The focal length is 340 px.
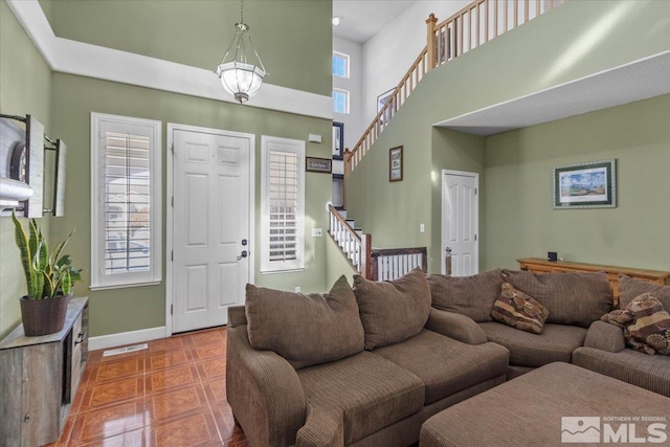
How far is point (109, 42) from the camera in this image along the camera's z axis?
351 cm

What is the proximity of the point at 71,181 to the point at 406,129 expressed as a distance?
4.46 meters

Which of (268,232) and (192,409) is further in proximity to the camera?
(268,232)

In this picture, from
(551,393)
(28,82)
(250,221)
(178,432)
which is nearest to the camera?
(551,393)

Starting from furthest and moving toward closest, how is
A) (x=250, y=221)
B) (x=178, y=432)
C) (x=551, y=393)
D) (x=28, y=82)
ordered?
(x=250, y=221)
(x=28, y=82)
(x=178, y=432)
(x=551, y=393)

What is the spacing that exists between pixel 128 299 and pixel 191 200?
1.26 metres

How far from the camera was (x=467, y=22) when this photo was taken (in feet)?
15.7

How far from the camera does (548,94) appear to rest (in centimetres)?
374

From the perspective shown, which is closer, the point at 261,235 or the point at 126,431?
the point at 126,431

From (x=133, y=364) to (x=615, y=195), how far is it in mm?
5615

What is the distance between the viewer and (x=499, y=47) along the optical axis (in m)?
4.10

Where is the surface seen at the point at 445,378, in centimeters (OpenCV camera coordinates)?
(64, 90, 197)

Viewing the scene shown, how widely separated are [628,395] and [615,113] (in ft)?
12.5

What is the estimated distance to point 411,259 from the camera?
4.77m

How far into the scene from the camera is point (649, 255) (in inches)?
151

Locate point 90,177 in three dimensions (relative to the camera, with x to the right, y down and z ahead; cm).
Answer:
(-248, -47, 341)

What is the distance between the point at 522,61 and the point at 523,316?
2907mm

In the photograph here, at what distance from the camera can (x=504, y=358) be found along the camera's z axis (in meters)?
2.27

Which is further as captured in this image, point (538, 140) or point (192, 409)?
point (538, 140)

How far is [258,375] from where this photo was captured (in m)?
1.64

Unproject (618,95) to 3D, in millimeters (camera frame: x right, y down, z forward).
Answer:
(3177, -1433, 3781)

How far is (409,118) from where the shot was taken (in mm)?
5391

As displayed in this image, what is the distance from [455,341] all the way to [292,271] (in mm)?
2707
